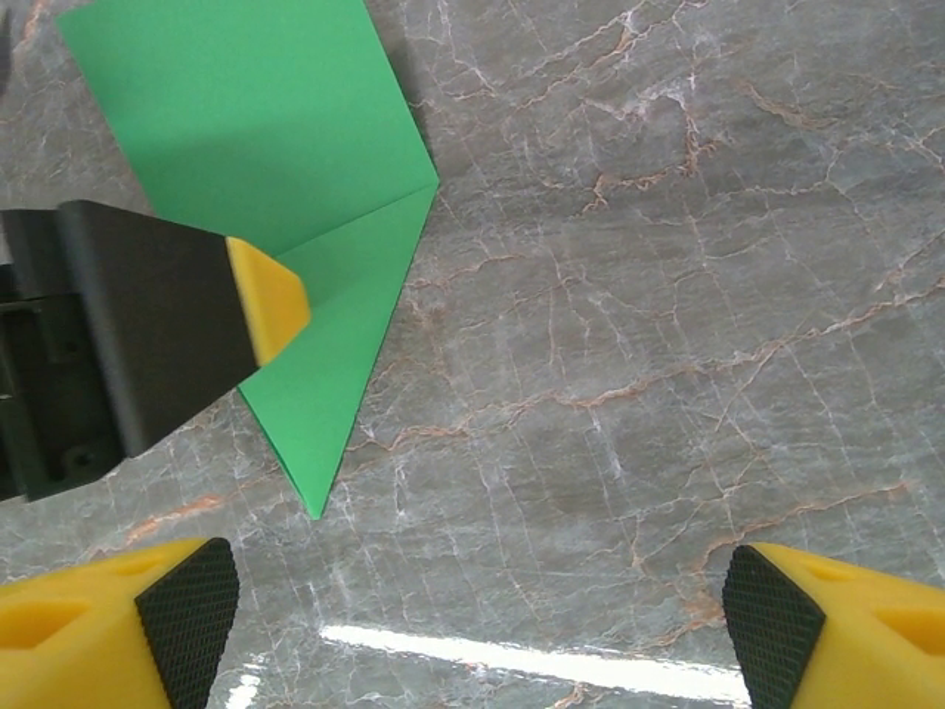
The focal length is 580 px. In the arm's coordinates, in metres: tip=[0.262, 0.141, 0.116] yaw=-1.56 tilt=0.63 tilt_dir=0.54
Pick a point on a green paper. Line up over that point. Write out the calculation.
Green paper: pixel (260, 121)
Going straight down, the gripper lands at: (587, 479)
Gap right in the picture ≈ -0.106 m
Gap up in the picture ≈ 0.124 m
Picture right, in the arm's axes = (cos(yaw), sin(yaw)) = (cos(-1.56), sin(-1.56)) = (0.011, -1.000)
Picture up, in the arm's axes = (-sin(yaw), cos(yaw)) = (1.000, 0.011)
Move = gap right × picture right + gap up × picture up = -0.106 × (0.011, -1.000) + 0.124 × (1.000, 0.011) = (0.123, 0.107) m
Goal = tip + move = (0.262, 0.141) + (0.123, 0.107) = (0.385, 0.248) m
Length of the move = √(0.123² + 0.107²) = 0.163 m
Lined up before the move (within 0.02 m)? 0.163 ≥ 0.02, so no
